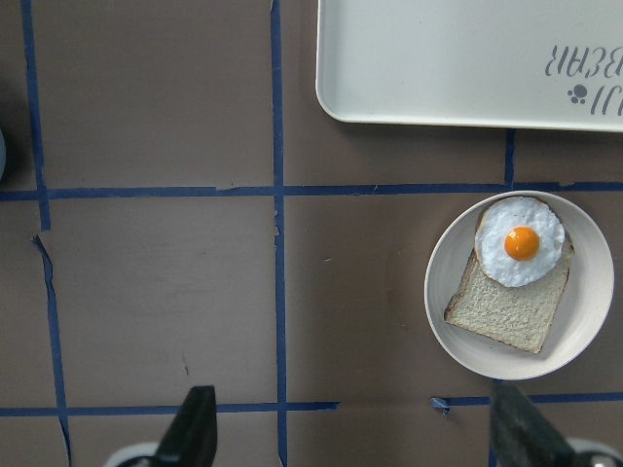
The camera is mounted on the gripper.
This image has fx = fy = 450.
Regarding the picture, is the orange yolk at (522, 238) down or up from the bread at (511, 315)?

up

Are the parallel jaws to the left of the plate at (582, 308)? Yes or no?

yes

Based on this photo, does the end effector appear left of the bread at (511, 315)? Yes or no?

yes

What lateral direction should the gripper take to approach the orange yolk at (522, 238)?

right

